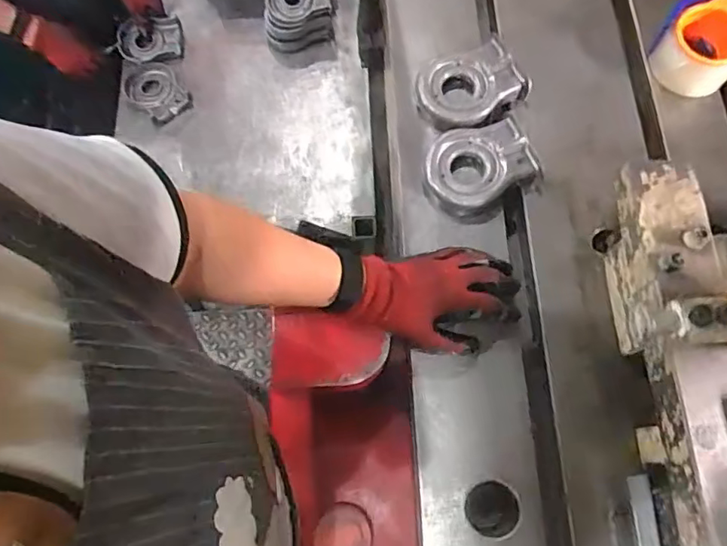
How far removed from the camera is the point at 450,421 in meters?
0.568

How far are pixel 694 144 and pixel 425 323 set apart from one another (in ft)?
1.366

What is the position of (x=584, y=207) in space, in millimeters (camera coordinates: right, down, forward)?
(250, -74, 628)

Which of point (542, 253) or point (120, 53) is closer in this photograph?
point (542, 253)

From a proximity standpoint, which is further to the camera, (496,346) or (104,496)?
(496,346)

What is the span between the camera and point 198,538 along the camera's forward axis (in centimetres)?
26.3

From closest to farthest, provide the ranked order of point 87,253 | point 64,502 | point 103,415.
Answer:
point 64,502 < point 103,415 < point 87,253

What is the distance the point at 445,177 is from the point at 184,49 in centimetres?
78.4

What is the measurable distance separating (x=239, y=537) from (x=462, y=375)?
33.6cm

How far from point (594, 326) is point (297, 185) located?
2.122 ft

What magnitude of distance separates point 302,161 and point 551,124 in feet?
1.671

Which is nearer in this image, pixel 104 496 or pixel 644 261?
pixel 104 496

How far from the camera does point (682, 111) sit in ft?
2.232

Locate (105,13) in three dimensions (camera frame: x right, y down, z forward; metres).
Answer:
(-0.516, -0.517, 1.113)

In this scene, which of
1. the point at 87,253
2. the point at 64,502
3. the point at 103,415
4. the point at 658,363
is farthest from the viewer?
the point at 658,363

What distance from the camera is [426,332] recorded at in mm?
555

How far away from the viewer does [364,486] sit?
1.952ft

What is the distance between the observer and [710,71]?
654 millimetres

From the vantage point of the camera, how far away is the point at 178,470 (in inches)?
10.32

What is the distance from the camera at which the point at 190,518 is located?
262mm

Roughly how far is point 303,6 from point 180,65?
0.927 feet

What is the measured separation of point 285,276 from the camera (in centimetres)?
46.2

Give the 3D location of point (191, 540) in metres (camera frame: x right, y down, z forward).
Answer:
(-0.079, 0.124, 0.258)
